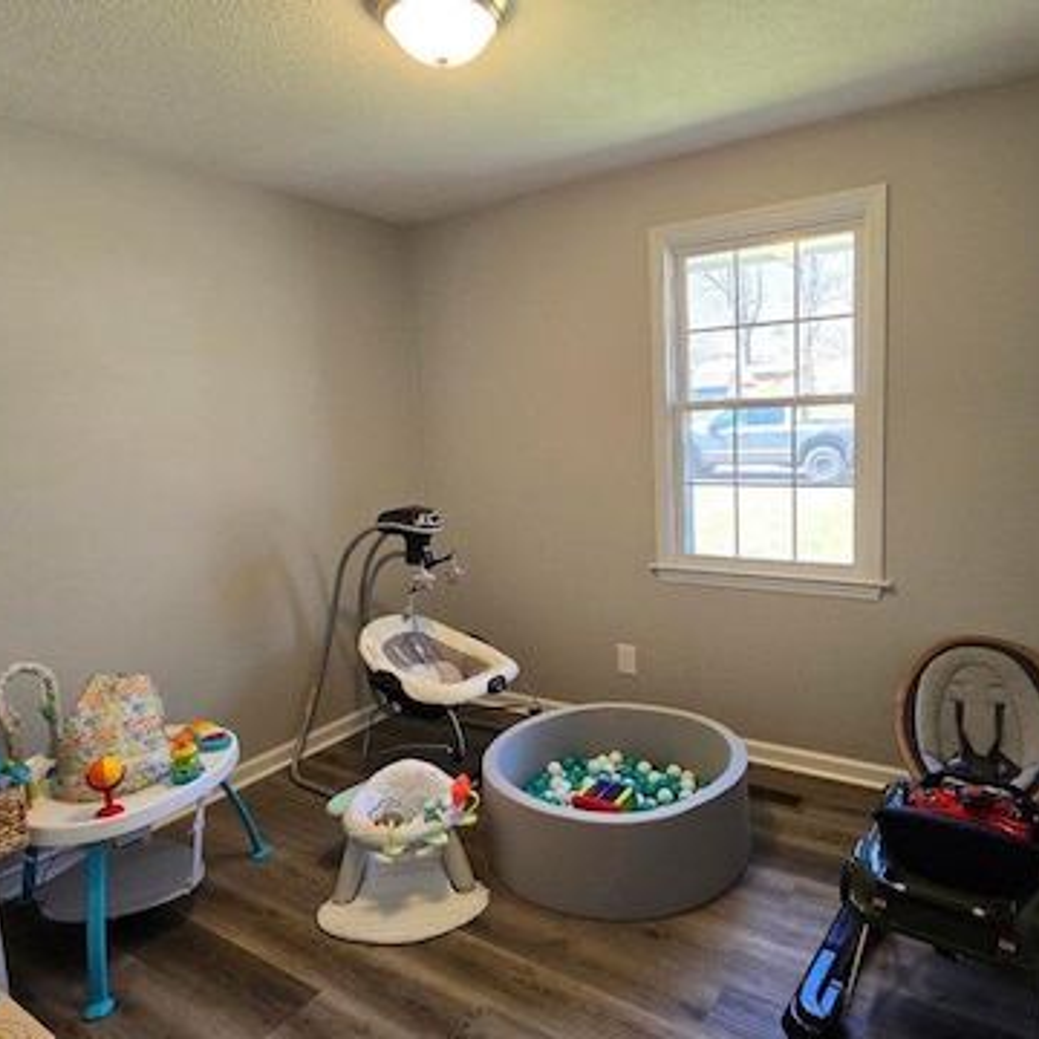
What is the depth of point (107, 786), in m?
1.955
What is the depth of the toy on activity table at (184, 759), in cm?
212.5
